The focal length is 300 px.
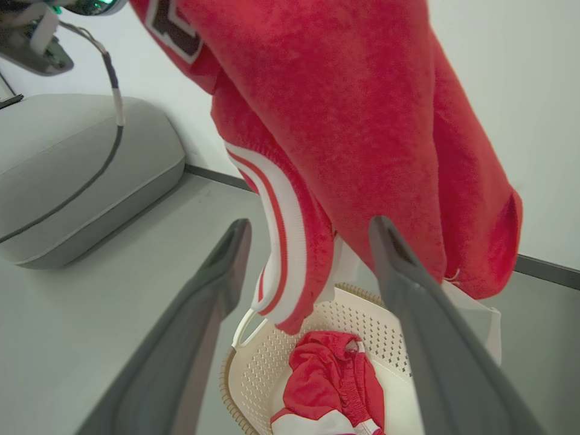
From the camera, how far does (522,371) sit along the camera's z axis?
0.481m

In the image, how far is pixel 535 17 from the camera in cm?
34.3

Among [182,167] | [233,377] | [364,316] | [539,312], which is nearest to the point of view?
[233,377]

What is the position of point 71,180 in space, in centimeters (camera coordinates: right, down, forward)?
(-50.7, -8.5, 69.6)

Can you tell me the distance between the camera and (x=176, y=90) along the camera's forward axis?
0.858 meters

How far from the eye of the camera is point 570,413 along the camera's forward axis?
0.419 metres

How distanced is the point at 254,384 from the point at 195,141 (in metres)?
0.786

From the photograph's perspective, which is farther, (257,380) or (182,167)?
(182,167)

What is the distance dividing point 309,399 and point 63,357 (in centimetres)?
49.3

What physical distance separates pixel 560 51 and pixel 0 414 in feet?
3.263

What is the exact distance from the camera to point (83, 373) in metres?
0.546

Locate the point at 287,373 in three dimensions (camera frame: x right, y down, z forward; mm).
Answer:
(-3, 245, 475)

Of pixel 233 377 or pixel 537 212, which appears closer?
pixel 233 377

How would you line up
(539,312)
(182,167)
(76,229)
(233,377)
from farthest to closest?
(182,167) > (76,229) > (539,312) > (233,377)

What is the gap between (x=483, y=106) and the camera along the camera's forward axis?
43.5 centimetres

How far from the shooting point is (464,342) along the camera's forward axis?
0.200ft

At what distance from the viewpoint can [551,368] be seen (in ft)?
1.552

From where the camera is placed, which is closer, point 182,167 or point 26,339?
point 26,339

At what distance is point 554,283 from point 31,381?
97.0cm

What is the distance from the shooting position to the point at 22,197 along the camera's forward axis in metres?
0.628

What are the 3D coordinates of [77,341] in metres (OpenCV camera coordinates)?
(-0.427, 0.250, 0.600)

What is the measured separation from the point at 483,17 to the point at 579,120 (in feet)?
0.599

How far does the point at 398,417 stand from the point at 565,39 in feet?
1.747
